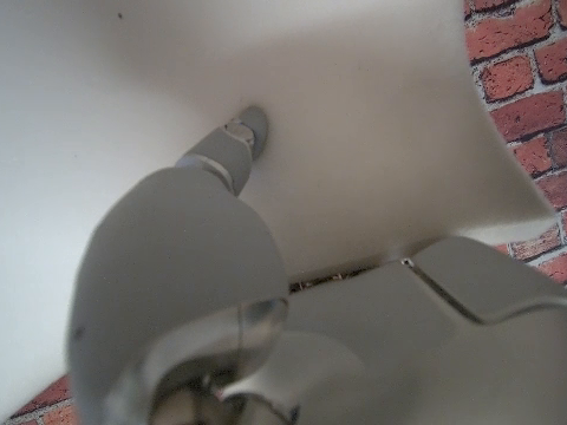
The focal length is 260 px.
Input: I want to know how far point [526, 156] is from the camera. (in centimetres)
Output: approximately 46.6 cm
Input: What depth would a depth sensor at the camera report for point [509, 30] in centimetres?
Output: approximately 44.4 cm
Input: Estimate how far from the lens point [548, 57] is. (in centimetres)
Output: approximately 45.3 cm
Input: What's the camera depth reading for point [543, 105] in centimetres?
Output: approximately 46.0 cm
